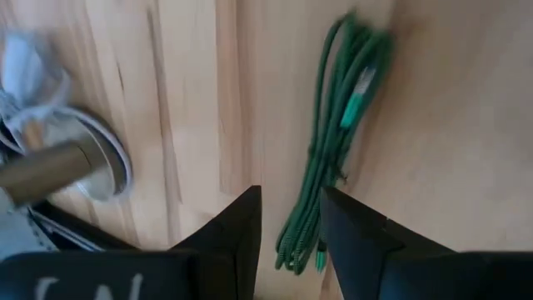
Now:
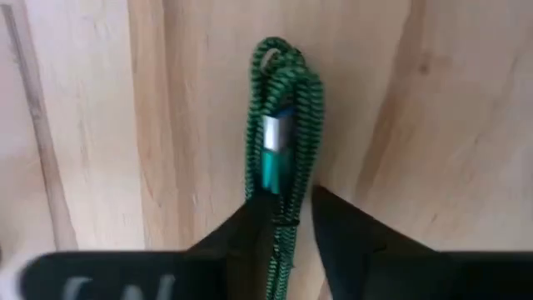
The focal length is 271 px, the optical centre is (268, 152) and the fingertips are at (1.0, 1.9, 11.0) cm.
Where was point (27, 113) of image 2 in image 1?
[154, 78]
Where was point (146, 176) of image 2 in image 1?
[222, 118]
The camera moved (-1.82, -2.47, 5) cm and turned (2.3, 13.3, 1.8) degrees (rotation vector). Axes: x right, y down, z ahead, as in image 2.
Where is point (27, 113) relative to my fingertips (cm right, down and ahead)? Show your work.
Same point in image 1: (154, 78)
Lens distortion: small
Corrected for the turn = (154, 78) rotated by (-2.3, -13.3, -1.8) degrees = (70, 85)
Parallax in x = 70 - 27 = 43 px
Pixels from centre = 70 - 268 = -198 px
Depth = (focal length * move right - pixels from centre * move ahead) / parallax = (271 * (-1.82) - (-198) * 5) / 43 = (-493.22 - (-990)) / 43 = 496.78 / 43 = 11.6 cm
Right of the camera ≈ -10.5 cm
Down from the camera ≈ -1.7 cm
From the fingertips = (right, down, depth) - fingertips = (-10.5, -1.7, 11.6) - (1.0, 1.9, 11.0) = (-11.5, -3.6, 0.6) cm
Between the fingers? no
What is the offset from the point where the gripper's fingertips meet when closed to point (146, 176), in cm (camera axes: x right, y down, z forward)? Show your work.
Same point in image 1: (222, 118)
Lens distortion: small
Corrected for the turn = (222, 118) rotated by (-2.3, -13.3, -1.8) degrees = (153, 130)
Parallax in y = 130 - 176 = -46 px
Pixels from centre = 130 - 152 = -22 px
Depth = (focal length * move down - pixels from centre * move ahead) / parallax = (271 * (-2.47) - (-22) * 5) / (-46) = (-669.37 - (-110)) / (-46) = -559.37 / (-46) = 12.2 cm
Right of the camera = (x - centre x) * depth / focal length = (146 - 268) * 12.2 / 271 = -5.5 cm
Down from the camera = (y - centre y) * depth / focal length = (176 - 152) * 12.2 / 271 = 1.1 cm
From the fingertips = (right, down, depth) - fingertips = (-5.5, 1.1, 12.2) - (1.0, 1.9, 11.0) = (-6.5, -0.8, 1.2) cm
Between the fingers? no
